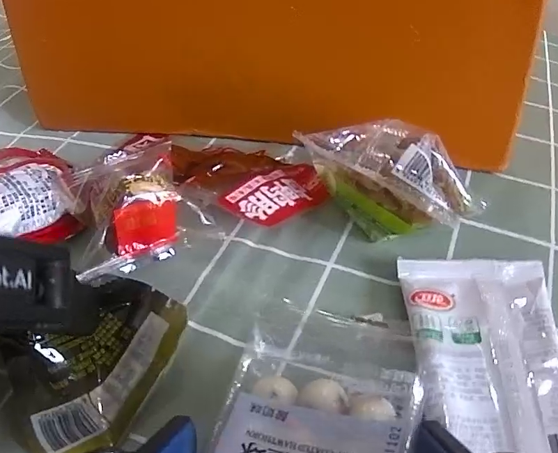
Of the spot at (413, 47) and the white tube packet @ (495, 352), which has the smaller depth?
That's the white tube packet @ (495, 352).
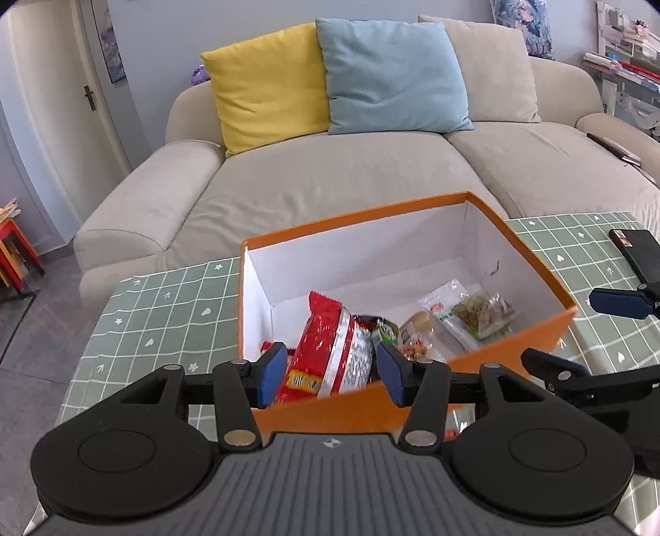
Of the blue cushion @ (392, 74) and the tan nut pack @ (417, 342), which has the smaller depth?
That's the tan nut pack.
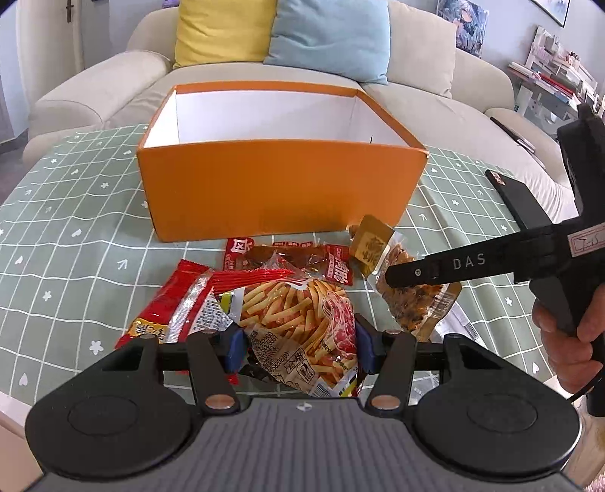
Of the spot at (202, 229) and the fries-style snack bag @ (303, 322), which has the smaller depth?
That's the fries-style snack bag @ (303, 322).
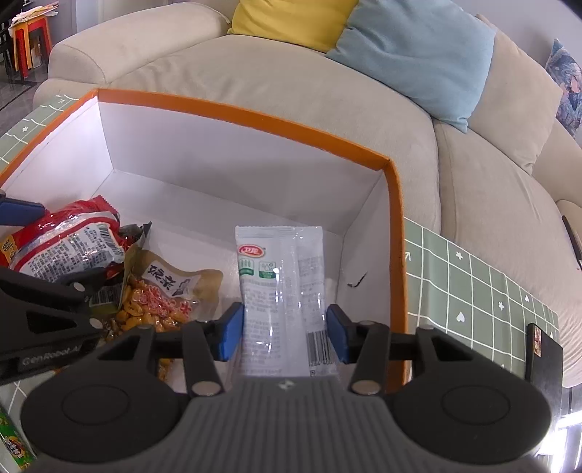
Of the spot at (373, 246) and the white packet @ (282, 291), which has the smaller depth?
That's the white packet @ (282, 291).
